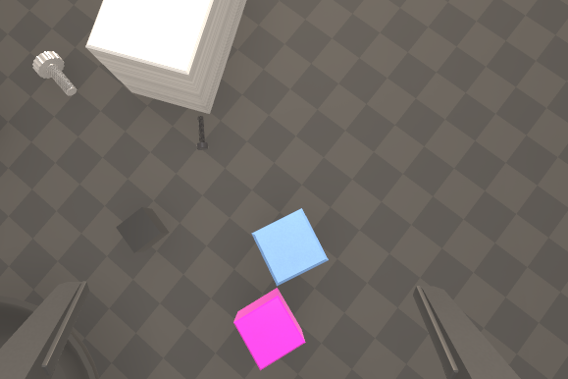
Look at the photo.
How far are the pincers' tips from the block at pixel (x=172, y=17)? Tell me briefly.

About 5.9 in straight-line.

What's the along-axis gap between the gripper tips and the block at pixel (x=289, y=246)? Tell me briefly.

2.9 in from the fingertips.

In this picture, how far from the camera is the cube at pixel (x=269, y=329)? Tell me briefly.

Somewhere near 8.3 in.

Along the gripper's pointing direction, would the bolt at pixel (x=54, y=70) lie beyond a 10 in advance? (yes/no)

no

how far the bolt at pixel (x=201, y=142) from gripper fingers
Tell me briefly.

Looks like 5.8 in.

